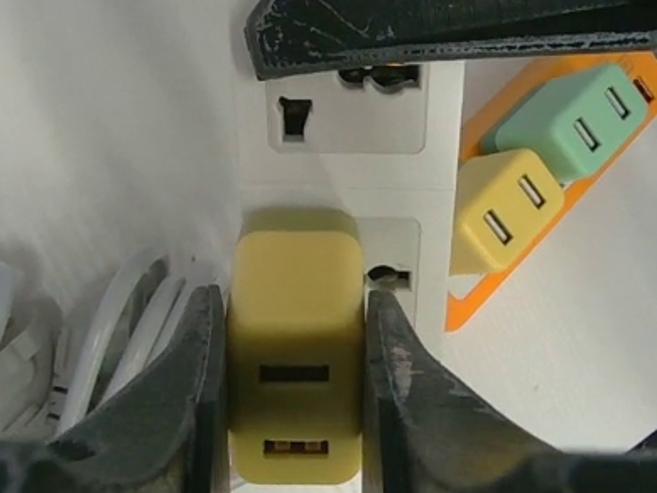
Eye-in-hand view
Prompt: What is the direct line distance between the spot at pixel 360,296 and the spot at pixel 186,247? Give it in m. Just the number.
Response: 0.155

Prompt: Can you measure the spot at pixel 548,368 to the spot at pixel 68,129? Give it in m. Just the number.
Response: 0.226

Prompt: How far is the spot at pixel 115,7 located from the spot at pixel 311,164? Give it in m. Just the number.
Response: 0.154

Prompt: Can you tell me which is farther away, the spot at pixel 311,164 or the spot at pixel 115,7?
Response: spot at pixel 115,7

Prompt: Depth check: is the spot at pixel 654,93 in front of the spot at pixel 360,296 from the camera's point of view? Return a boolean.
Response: False

